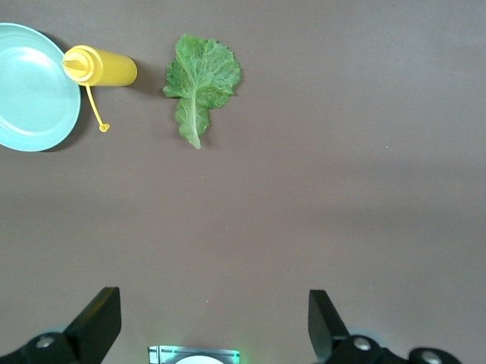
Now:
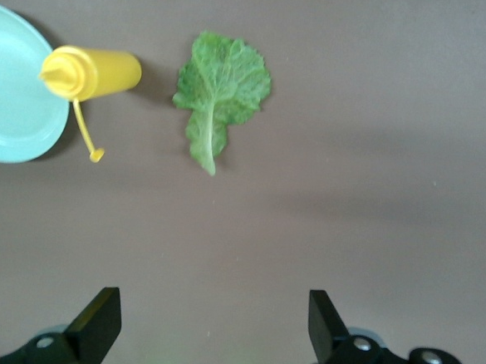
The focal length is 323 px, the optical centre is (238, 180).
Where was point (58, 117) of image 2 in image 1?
[71, 113]
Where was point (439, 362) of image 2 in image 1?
on the gripper
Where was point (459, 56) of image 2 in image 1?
[388, 39]
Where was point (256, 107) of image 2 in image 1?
[230, 92]
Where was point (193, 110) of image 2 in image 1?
[179, 98]
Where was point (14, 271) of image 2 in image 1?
[35, 252]
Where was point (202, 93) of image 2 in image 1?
[186, 83]
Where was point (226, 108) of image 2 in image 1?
[206, 95]
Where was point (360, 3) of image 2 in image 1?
[304, 4]
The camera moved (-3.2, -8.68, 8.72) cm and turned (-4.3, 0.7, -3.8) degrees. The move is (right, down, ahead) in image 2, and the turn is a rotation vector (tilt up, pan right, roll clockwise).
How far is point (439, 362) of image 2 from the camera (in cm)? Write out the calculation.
Same point in image 1: it moves with the camera, so can't triangulate
Estimated depth ≈ 9.2 cm
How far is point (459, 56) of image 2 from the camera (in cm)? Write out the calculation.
Same point in image 1: (388, 39)
Lens distortion: small
Corrected for the turn = (388, 39) rotated by (4.3, -0.7, 3.8) degrees = (399, 21)
Shift in x = 399 - 459 = -60 px
Pixels from centre = 399 - 238 = 161 px
Depth = (focal length * move right - pixels from centre * move ahead) / shift = (323 * (-3.2) - 161 * 8.72) / (-60) = (-1033.6 - 1403.92) / (-60) = -2437.52 / (-60) = 40.6 cm
